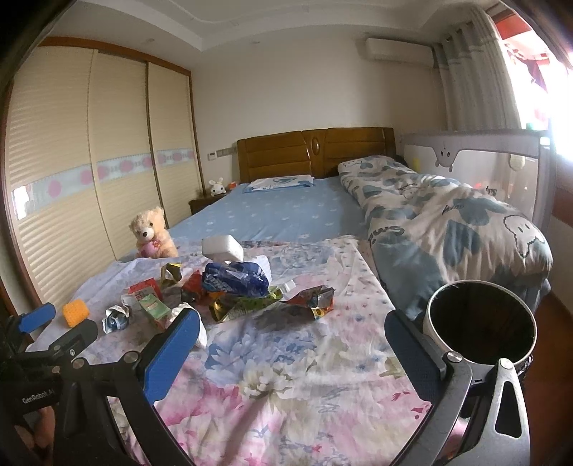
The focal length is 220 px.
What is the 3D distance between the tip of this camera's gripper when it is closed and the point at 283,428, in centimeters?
14.6

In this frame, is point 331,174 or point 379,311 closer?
point 379,311

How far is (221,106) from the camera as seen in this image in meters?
2.207

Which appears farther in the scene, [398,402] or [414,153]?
[414,153]

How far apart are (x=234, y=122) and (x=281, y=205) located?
5.305 feet

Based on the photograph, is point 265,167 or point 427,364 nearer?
point 427,364

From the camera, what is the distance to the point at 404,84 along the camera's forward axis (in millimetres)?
1780

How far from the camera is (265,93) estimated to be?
2.098 m

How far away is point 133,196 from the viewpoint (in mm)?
1527

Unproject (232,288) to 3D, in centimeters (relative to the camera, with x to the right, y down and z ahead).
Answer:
(-8.5, 6.1, 30.8)

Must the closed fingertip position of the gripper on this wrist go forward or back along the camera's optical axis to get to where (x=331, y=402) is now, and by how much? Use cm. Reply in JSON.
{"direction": "forward", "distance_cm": 5.6}

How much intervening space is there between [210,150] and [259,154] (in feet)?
2.260

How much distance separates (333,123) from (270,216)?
5.326ft

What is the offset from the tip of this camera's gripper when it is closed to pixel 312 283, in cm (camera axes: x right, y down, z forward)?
(3.8, 3.3, 27.5)

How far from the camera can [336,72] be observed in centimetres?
188.6

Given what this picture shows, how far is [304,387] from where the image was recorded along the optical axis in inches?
8.14

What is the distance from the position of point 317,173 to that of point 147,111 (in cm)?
195.3

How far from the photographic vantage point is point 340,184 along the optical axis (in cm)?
187.0

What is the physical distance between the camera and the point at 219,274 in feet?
1.003

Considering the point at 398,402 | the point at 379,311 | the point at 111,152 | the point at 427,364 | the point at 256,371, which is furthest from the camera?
the point at 111,152

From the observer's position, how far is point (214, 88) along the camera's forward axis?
2.115 meters

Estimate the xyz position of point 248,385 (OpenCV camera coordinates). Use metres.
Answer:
(-0.050, 0.161, 0.215)

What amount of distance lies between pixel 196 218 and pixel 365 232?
3.457 feet

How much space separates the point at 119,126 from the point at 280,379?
2116 millimetres

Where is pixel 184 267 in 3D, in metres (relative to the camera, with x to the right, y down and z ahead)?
(-0.287, 0.057, 0.543)

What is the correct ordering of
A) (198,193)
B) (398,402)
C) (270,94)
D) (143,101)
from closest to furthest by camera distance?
(398,402) < (143,101) < (270,94) < (198,193)

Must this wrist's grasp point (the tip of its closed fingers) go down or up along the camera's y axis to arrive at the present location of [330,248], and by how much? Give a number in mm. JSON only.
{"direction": "up", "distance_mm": 30}
